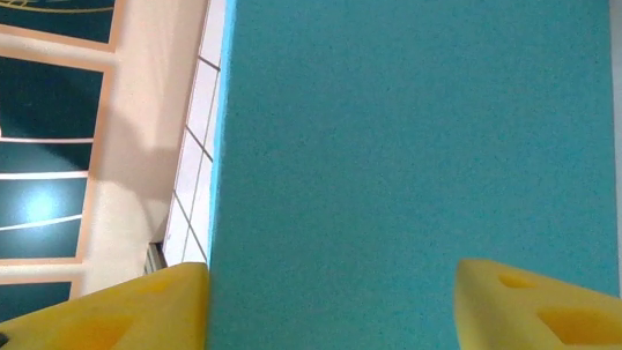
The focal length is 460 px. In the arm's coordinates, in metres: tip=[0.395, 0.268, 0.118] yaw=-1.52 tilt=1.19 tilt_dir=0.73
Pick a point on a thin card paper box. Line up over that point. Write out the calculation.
Thin card paper box: at (416, 120)
Spot straight below the gripper: (332, 285)
Gap right in the picture ≈ 0.005 m
Gap up in the picture ≈ 0.038 m
Picture right, in the arm's axes = (cos(yaw), sin(yaw)) = (cos(-1.52), sin(-1.52)) = (0.051, -0.999)
Picture up, in the arm's axes = (-sin(yaw), cos(yaw)) = (0.999, 0.051)
Move = gap right × picture right + gap up × picture up = 0.005 × (0.051, -0.999) + 0.038 × (0.999, 0.051) = (0.038, -0.003) m
Target = tip + move = (0.395, 0.268) + (0.038, -0.003) = (0.433, 0.265) m
Length of the move = √(0.038² + (-0.003)²) = 0.038 m
Already lined up (within 0.02 m)? 0.038 ≥ 0.02, so no
